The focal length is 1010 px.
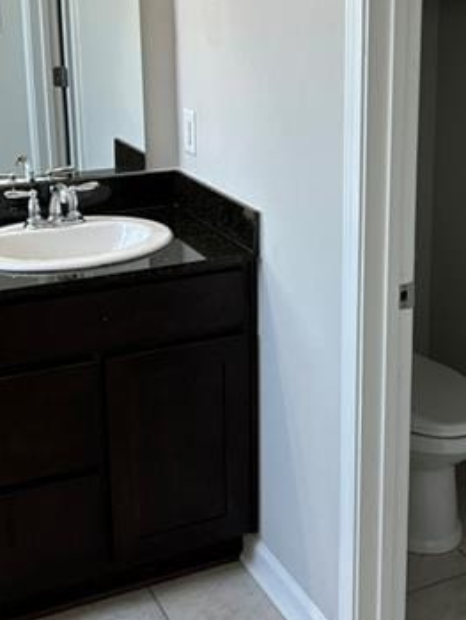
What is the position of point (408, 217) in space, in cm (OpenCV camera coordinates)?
(35, -18, 200)

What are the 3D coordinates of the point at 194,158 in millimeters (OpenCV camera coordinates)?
(-105, -411, 2745)

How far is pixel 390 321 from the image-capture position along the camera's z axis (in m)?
2.04

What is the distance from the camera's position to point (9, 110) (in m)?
2.68

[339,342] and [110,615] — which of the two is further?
[110,615]

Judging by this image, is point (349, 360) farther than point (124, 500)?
No

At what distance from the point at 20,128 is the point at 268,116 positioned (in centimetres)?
76

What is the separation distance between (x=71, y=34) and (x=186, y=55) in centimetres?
31

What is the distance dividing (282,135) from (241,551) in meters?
1.15

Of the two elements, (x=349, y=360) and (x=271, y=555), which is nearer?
(x=349, y=360)

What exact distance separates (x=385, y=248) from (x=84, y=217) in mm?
1000

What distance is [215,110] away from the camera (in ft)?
8.38

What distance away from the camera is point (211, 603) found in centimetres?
262

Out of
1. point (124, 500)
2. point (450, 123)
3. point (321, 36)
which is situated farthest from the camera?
point (450, 123)

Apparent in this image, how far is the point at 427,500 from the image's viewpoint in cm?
276

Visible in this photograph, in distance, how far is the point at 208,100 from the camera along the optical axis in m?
2.59

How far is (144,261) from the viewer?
2410 millimetres

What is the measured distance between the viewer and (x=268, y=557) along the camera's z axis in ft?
8.73

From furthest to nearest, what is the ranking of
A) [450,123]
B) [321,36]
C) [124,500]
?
[450,123] → [124,500] → [321,36]

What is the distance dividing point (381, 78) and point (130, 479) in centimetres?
117

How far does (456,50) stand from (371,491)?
4.86ft

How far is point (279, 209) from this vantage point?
7.61ft

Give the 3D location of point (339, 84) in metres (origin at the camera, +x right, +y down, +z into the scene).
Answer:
(0.21, -0.45, 1.97)
